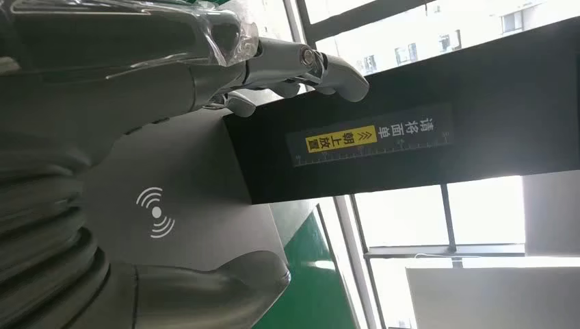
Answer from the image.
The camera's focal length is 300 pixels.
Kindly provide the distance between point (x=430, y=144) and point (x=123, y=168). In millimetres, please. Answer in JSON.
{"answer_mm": 340}

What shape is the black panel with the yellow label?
A long flat rectangle

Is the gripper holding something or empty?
The robot's fingers look empty, with nothing clearly held between them.

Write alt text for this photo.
A grey robot hand beside a black panel with a yellow Chinese label, with bright windows behind.

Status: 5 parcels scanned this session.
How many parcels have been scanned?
5 parcels

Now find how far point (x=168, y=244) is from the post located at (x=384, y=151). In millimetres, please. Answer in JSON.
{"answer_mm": 279}

